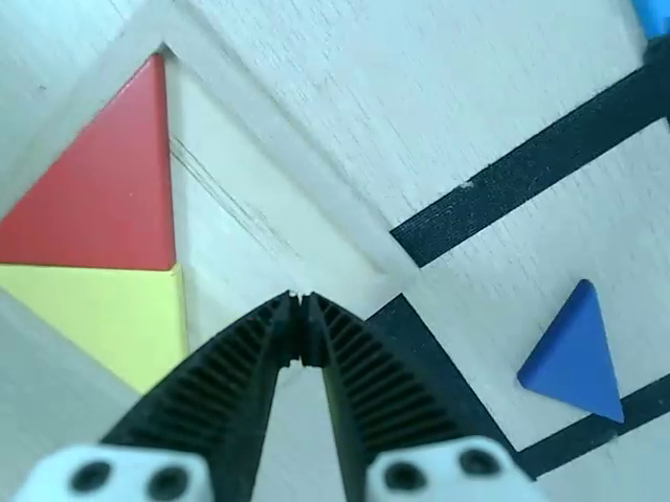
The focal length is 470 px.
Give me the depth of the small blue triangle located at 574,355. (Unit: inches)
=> 7.0 inches
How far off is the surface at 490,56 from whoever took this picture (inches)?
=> 5.8 inches
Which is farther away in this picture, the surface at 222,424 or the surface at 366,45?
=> The surface at 366,45
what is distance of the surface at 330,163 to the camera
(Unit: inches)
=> 6.3 inches
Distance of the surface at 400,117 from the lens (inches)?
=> 6.1 inches
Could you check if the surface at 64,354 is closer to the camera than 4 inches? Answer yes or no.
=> No
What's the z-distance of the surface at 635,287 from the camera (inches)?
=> 7.0 inches
